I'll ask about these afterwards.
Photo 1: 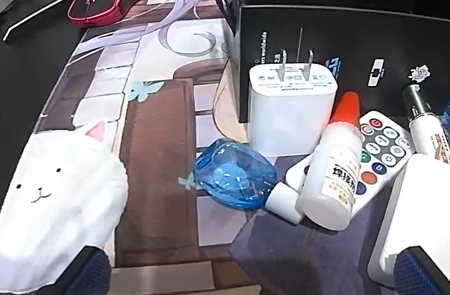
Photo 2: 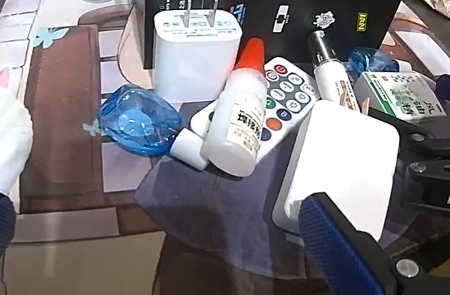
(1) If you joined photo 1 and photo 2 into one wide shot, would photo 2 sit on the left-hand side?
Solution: No.
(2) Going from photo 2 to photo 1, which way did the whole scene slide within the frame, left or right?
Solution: Right.
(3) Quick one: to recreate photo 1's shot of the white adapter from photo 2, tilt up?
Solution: Yes.
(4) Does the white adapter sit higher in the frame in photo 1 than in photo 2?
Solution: No.
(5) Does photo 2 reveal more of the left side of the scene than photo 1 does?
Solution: No.
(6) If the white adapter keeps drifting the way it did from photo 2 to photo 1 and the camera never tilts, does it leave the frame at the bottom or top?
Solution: Bottom.
